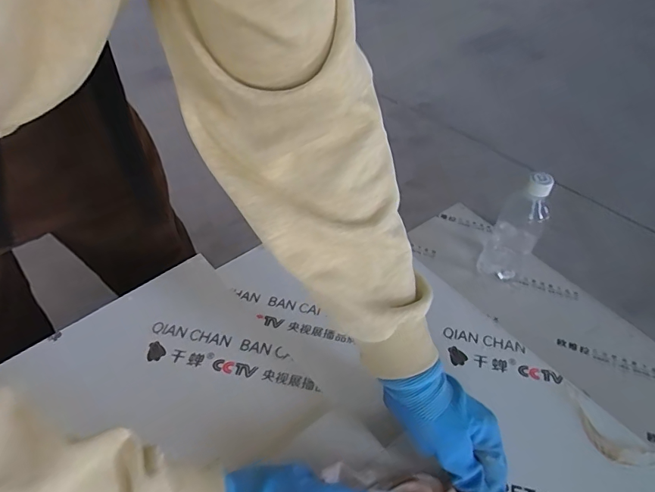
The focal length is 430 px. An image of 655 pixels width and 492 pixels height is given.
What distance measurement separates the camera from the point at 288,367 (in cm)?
45.0

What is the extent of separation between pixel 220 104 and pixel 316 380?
28.4 cm

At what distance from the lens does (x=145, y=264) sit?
59.5cm

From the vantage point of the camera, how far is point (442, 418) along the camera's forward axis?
0.330 m

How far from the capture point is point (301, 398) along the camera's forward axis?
1.405 feet

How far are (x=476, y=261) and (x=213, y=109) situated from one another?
0.490 meters

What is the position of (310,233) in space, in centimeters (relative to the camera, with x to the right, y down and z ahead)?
(-1.2, -0.9, 30.7)

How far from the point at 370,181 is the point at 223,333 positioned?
27.0 centimetres

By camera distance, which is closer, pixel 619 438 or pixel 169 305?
pixel 619 438

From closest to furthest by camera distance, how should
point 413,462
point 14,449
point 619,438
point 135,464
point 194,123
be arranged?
point 14,449 < point 135,464 < point 194,123 < point 413,462 < point 619,438

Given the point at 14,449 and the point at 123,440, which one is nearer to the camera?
the point at 14,449

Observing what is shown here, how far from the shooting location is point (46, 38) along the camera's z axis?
233 mm

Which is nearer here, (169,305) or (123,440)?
(123,440)

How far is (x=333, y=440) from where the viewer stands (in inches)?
15.48

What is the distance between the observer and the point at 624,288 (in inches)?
54.17

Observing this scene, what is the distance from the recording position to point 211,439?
0.411 metres

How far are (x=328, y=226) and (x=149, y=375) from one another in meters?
0.282

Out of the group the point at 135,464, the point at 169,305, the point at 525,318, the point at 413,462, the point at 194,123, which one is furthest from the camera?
the point at 525,318

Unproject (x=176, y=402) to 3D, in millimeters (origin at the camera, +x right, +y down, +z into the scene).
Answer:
(-154, 159, 432)

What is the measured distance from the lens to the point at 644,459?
1.299 feet

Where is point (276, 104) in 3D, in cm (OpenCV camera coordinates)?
(-3.1, -8.4, 25.9)

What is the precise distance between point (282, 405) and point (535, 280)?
17.27 inches

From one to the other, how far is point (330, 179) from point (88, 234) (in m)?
0.421
